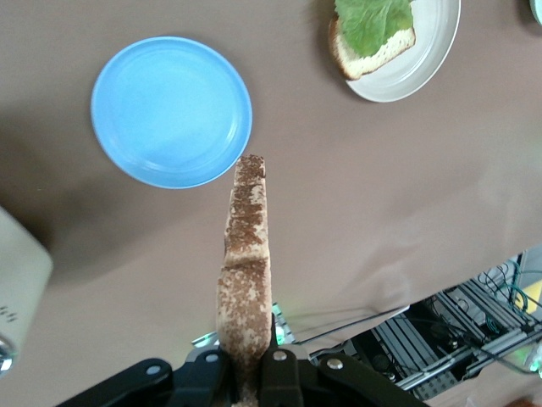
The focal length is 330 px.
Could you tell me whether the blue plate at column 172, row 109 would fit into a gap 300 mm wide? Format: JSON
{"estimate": true}
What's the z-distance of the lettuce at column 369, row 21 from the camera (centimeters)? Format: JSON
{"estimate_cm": 40.9}
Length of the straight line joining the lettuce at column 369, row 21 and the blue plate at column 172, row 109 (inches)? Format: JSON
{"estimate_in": 10.9}
